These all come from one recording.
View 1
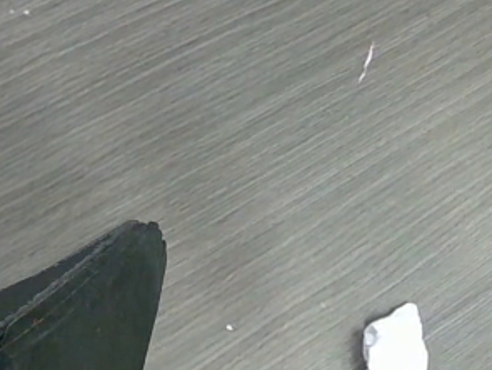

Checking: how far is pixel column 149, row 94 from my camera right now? 13.5 inches
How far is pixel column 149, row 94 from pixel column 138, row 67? 0.6 inches
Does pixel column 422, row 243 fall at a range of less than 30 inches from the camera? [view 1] yes
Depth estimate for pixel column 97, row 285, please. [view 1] 4.6 inches
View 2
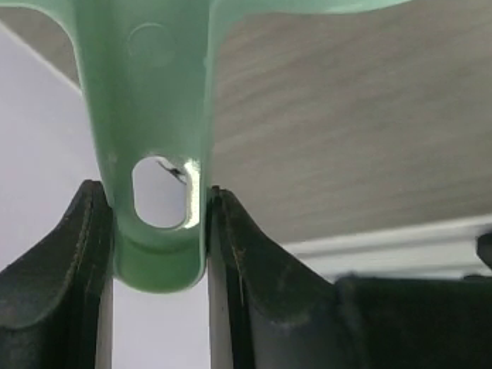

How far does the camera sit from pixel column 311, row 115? 10.9 inches
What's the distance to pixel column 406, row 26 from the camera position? 8.5 inches
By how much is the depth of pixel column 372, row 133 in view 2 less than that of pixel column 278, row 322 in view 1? 2.7 inches
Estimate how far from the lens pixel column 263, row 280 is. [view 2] 3.3 inches
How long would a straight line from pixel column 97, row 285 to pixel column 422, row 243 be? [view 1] 10.5 inches
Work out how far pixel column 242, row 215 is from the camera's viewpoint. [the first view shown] 13.6 inches
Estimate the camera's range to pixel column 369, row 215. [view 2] 13.2 inches
